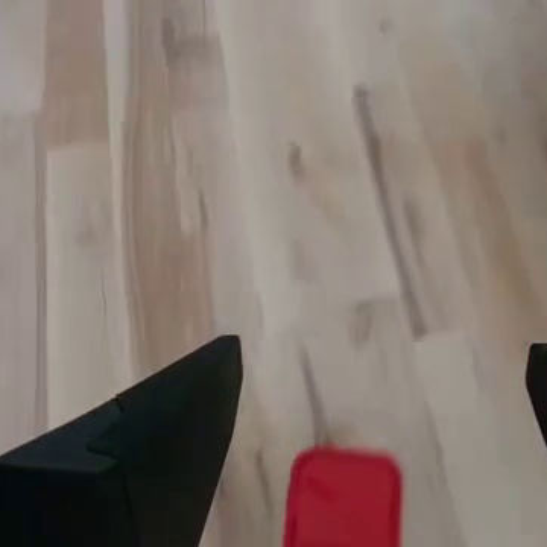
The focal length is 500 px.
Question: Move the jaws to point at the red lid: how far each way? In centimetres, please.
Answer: Adjust 1 cm to the left and 10 cm down.

